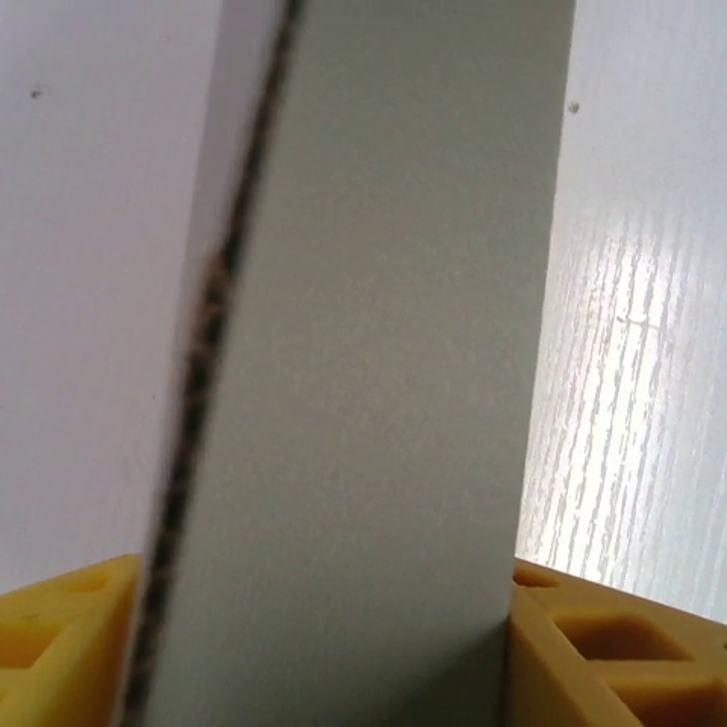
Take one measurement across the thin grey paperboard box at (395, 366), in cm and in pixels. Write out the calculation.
Physical span ≈ 3.6 cm
Opposite edges: (222, 349), (534, 381)
Span in pixels = √((534 - 222)² + (381 - 349)²) = 314 px
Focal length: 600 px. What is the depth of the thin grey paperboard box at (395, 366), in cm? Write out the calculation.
Depth = focal length · physical span / span in pixels = 600 · 3.6 / 314 = 6.9 cm
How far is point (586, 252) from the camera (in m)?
0.17
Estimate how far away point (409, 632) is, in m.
0.07
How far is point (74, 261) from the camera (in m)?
0.17
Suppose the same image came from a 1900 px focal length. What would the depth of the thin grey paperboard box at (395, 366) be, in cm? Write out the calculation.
Depth = focal length · physical span / span in pixels = 1900 · 3.6 / 314 = 21.8 cm
